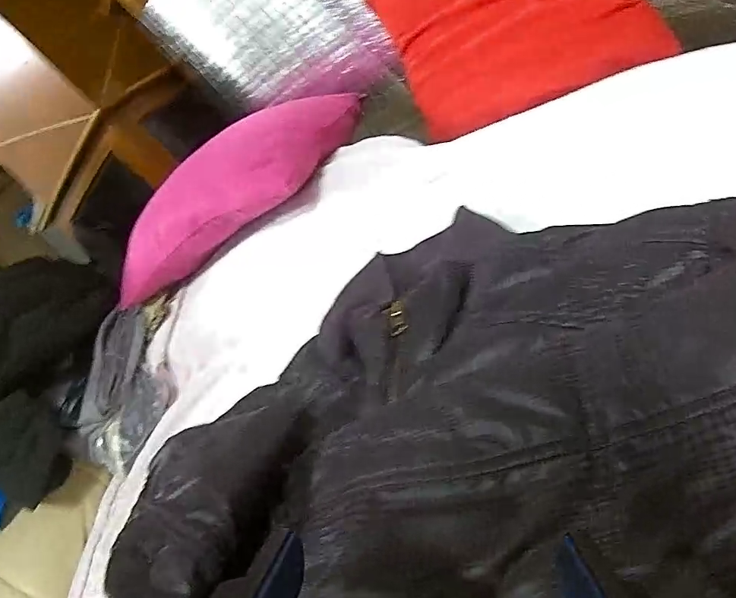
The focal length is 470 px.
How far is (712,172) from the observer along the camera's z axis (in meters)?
0.238

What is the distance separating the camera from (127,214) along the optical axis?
915 mm

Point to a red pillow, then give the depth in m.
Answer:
[516,12], 0.543 m

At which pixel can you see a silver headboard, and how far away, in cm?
(281, 27), 79.9 cm

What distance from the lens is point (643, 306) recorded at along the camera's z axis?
179mm

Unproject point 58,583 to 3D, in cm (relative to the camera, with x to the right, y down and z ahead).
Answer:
(-52.5, 41.0, 53.3)

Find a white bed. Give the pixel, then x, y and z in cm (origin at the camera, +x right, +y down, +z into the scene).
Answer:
[570,126], at (18.5, -17.5, 40.3)

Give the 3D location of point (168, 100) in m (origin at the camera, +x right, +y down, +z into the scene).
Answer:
(-0.426, -0.442, 0.879)

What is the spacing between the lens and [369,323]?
1.068 feet

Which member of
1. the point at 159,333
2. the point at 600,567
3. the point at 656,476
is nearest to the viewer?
the point at 600,567

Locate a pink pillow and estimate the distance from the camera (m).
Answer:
(243, 187), 0.544 m

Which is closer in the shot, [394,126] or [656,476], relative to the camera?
[656,476]

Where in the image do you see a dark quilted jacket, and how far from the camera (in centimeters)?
(608, 407), 16.1 centimeters

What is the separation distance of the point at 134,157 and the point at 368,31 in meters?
0.495

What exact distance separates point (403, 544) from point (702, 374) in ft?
0.467

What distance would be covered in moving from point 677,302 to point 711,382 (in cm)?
4.2

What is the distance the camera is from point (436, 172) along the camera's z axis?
1.733 feet

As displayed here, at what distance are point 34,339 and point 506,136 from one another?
73.5 centimetres

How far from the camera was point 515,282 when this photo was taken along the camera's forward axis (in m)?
0.257

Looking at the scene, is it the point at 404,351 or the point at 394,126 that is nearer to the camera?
the point at 404,351

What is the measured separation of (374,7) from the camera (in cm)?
71.4

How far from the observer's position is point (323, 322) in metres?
0.375
